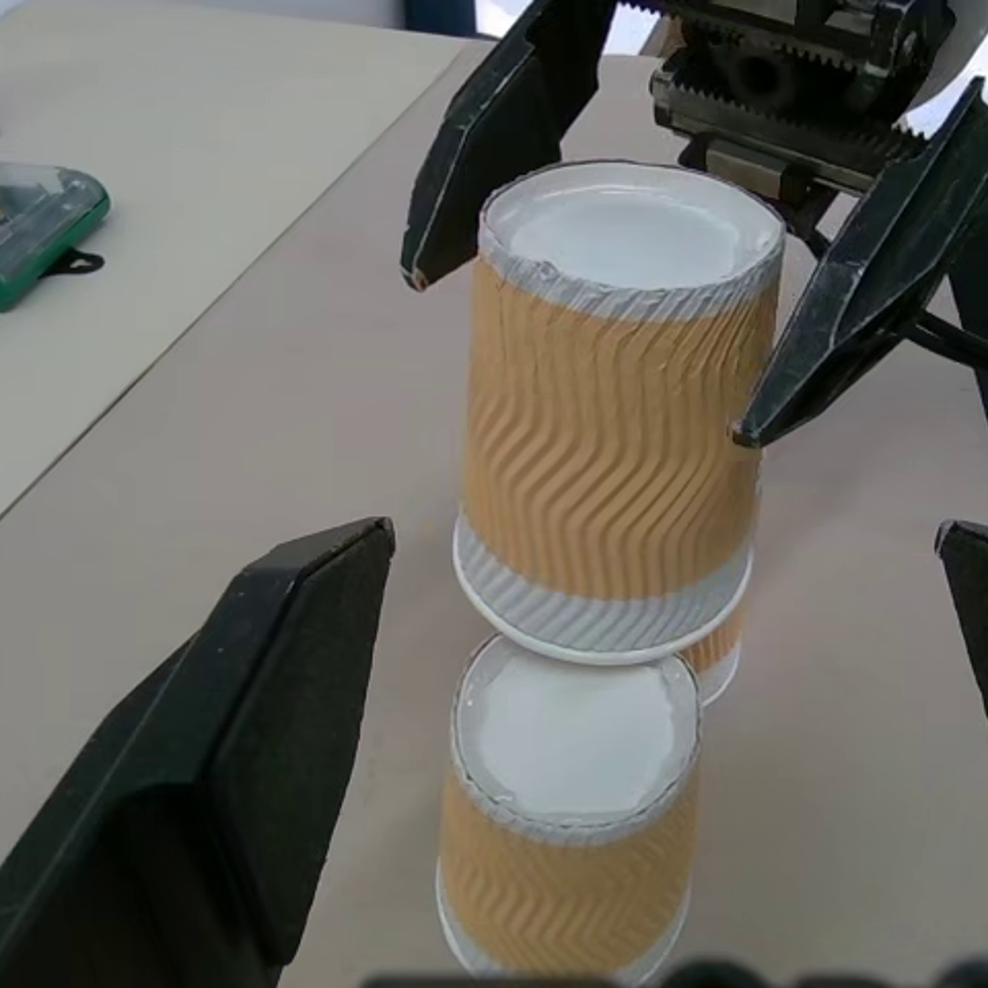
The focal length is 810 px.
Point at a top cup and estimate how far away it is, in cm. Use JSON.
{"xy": [626, 289], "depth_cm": 12.3}
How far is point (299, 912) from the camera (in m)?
0.07
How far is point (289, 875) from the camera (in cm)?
7.1
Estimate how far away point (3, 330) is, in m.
0.39
